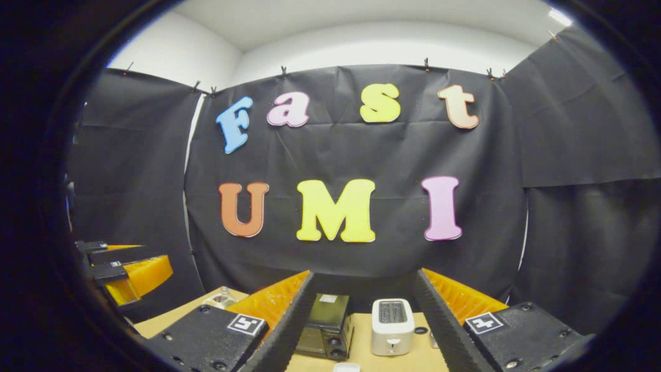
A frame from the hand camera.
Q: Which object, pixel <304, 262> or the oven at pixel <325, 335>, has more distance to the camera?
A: Probably pixel <304, 262>.
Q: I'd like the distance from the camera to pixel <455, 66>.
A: The camera is 80.5 cm from pixel <455, 66>.
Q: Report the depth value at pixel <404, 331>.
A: Estimated at 37.9 cm.
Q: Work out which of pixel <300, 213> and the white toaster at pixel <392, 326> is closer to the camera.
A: Pretty sure it's the white toaster at pixel <392, 326>.
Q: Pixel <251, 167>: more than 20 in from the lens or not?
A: Yes.
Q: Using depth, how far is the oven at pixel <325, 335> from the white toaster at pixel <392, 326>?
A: Close to 19.3 cm.
